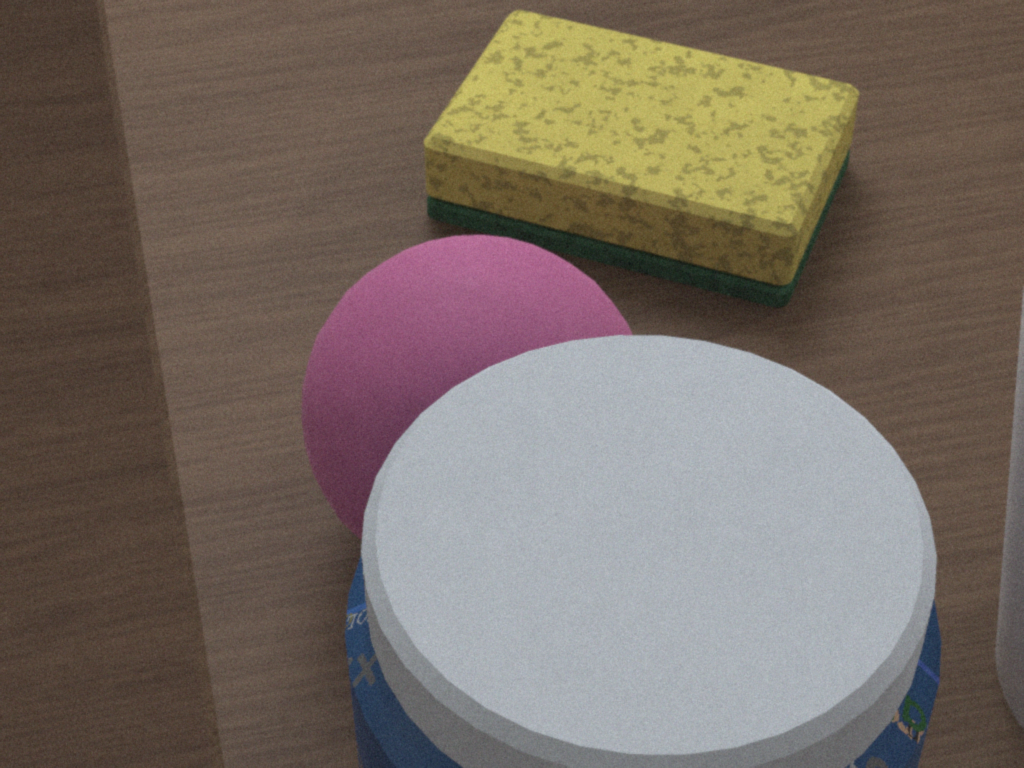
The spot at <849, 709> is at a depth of 24.2 cm.
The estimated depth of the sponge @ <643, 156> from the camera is 44.6 cm.
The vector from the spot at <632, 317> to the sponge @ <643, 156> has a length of 3.7 cm.
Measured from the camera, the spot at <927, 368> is 43.2 cm away.
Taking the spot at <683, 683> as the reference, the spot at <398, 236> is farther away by 22.0 cm.
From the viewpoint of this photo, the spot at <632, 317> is 44.4 cm away.
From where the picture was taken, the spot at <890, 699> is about 25.0 cm away.
